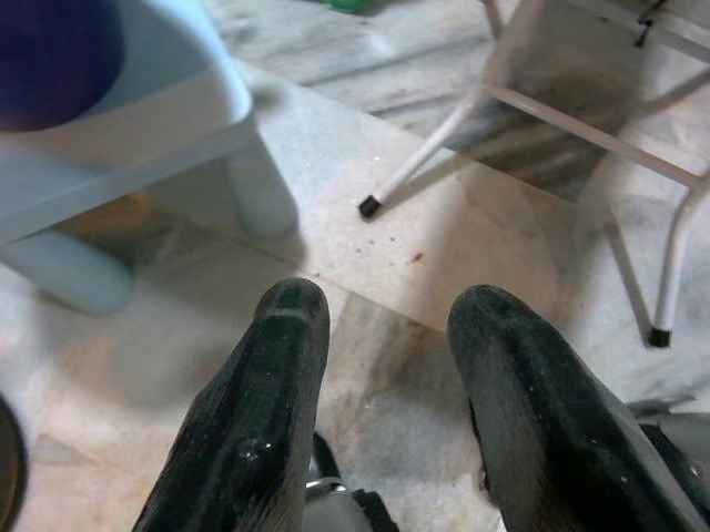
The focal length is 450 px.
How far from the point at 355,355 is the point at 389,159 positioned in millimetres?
327

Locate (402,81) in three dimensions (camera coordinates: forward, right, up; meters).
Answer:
(0.792, 0.081, 0.325)

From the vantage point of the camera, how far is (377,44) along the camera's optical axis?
0.81m

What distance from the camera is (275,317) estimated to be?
0.08 meters

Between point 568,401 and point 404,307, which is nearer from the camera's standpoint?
point 568,401

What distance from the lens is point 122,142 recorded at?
39.3 cm

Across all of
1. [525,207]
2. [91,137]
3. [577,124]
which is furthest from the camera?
[525,207]

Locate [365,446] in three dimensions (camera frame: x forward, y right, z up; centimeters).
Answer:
(62.6, 1.3, -25.5)

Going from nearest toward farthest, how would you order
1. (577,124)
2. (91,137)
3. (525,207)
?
(91,137), (577,124), (525,207)

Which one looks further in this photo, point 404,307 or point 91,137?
point 404,307

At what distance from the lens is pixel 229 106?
411 millimetres

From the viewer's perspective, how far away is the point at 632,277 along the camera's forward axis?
729 mm

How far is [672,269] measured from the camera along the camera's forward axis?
65.7cm

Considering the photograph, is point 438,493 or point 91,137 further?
point 438,493

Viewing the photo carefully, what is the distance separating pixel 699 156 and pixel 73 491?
3.749 feet

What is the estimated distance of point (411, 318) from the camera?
0.68 m

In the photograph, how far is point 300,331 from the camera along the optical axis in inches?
2.84

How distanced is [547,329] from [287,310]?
0.145 feet

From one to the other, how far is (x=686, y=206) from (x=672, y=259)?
7.9cm

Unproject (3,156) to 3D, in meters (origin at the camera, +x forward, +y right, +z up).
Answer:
(0.376, -0.297, 0.091)

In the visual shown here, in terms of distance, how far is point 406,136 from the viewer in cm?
76.2

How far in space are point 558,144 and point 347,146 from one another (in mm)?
379
